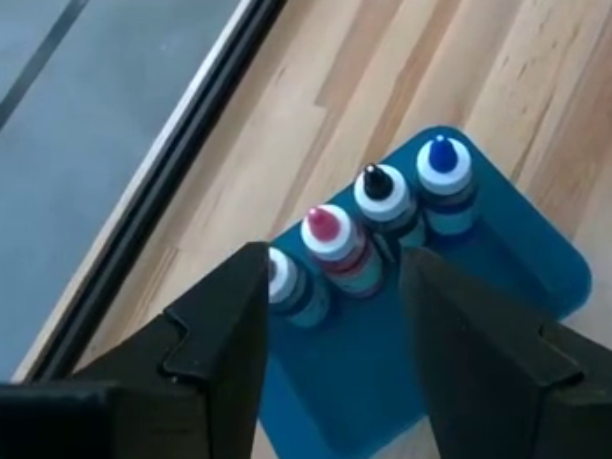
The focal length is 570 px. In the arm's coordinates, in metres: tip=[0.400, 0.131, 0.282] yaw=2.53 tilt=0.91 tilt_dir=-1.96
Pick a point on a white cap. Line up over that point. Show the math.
White cap: at (442, 184)
Going straight down, the gripper lands at: (443, 432)
Gap right in the picture ≈ 0.021 m
Gap up in the picture ≈ 0.108 m
Picture right, in the arm's axes = (cos(yaw), sin(yaw)) = (cos(2.53), sin(2.53)) = (-0.819, 0.574)
Picture up, in the arm's axes = (-sin(yaw), cos(yaw)) = (-0.574, -0.819)
Move = gap right × picture right + gap up × picture up = 0.021 × (-0.819, 0.574) + 0.108 × (-0.574, -0.819) = (-0.079, -0.076) m
Target = tip + move = (0.400, 0.131) + (-0.079, -0.076) = (0.321, 0.055) m
Length of the move = √((-0.079)² + (-0.076)²) = 0.110 m
Lined up already (within 0.02 m)? 0.110 ≥ 0.02, so no
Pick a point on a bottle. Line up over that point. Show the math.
Bottle: at (346, 256)
Going straight down, the gripper lands at: (443, 432)
Gap right in the picture ≈ -0.036 m
Gap up in the picture ≈ 0.082 m
Picture right, in the arm's axes = (cos(yaw), sin(yaw)) = (cos(2.53), sin(2.53)) = (-0.819, 0.574)
Picture up, in the arm's axes = (-sin(yaw), cos(yaw)) = (-0.574, -0.819)
Move = gap right × picture right + gap up × picture up = -0.036 × (-0.819, 0.574) + 0.082 × (-0.574, -0.819) = (-0.018, -0.088) m
Target = tip + move = (0.400, 0.131) + (-0.018, -0.088) = (0.382, 0.043) m
Length of the move = √((-0.018)² + (-0.088)²) = 0.090 m
Lined up already (within 0.02 m)? 0.090 ≥ 0.02, so no
